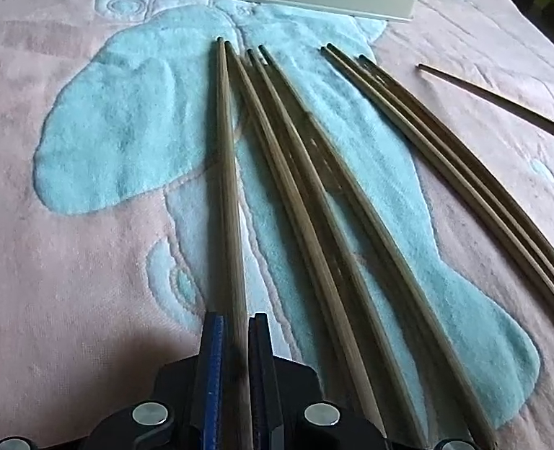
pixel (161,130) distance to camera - 7.6 inches
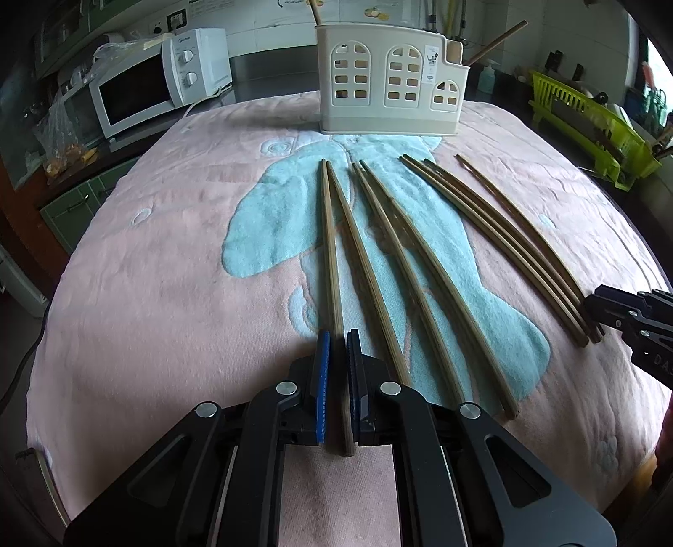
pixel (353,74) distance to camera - 9.0 inches
